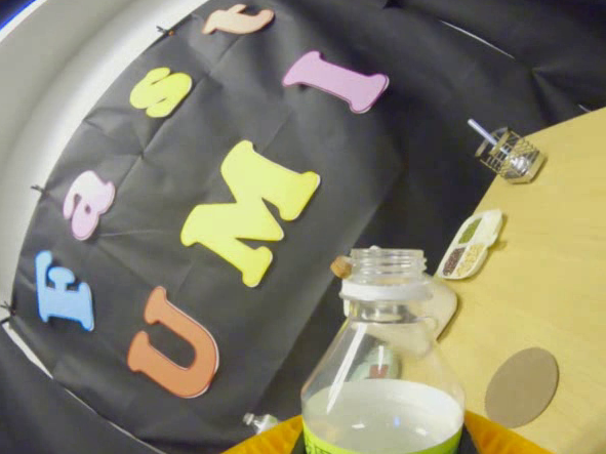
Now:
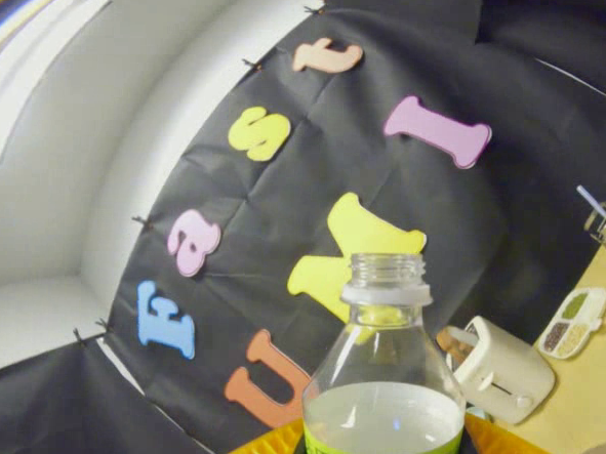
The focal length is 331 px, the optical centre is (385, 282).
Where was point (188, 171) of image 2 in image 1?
[87, 134]
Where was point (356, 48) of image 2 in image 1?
[268, 12]
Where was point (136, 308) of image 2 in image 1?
[35, 283]
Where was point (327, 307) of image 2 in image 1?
[222, 256]
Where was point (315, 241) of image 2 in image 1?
[208, 189]
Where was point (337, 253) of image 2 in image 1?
[230, 199]
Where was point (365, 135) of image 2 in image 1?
[264, 88]
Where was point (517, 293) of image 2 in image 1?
[413, 225]
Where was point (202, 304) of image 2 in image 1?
[97, 268]
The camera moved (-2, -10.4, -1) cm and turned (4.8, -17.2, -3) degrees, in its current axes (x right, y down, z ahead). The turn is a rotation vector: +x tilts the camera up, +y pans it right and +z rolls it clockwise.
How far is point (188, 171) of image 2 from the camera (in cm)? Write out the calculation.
Same point in image 1: (87, 134)
Lens distortion: too large to triangulate
Estimated depth ≈ 102.3 cm
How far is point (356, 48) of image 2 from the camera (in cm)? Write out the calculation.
Same point in image 1: (268, 12)
Lens distortion: too large to triangulate
Estimated depth ≈ 85.7 cm
